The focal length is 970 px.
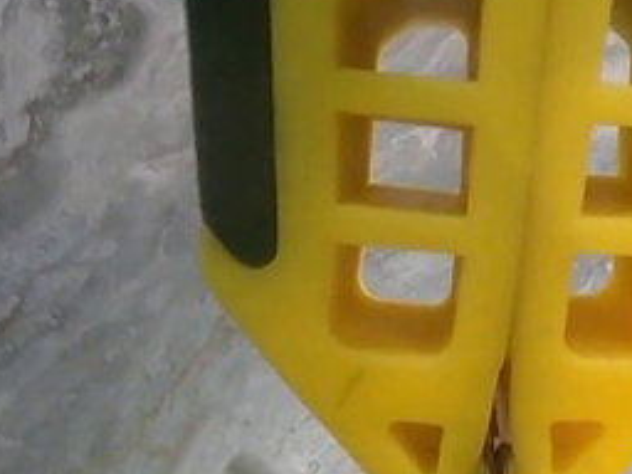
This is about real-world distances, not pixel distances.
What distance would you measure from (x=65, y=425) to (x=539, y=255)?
0.279 metres

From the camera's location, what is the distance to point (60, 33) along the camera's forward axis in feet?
1.675

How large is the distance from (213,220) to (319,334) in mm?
13

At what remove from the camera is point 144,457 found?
31.7 cm

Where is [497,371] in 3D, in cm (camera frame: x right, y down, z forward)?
(1.5, 1.1, 8.1)

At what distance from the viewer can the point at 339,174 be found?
76mm

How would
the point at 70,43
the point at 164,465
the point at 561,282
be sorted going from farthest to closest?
the point at 70,43
the point at 164,465
the point at 561,282

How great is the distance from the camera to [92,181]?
1.378 feet

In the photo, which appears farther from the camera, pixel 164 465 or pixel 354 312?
pixel 164 465

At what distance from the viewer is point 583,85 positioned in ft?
0.228

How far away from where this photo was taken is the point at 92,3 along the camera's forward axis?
529 millimetres

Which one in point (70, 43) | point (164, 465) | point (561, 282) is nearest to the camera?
point (561, 282)

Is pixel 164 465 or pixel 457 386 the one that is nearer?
pixel 457 386

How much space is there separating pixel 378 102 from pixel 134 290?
30.9cm

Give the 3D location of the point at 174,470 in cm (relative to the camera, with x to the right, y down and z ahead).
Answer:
(-4.3, 7.2, 31.2)

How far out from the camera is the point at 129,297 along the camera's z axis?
36.9 cm

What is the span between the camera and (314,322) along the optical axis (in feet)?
0.266

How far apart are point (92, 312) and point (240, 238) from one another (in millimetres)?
297

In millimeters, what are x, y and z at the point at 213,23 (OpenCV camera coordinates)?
(-7, -15, 71)

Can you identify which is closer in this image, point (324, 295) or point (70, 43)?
point (324, 295)

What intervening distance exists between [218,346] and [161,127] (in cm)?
13.4

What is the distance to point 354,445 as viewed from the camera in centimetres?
8.6
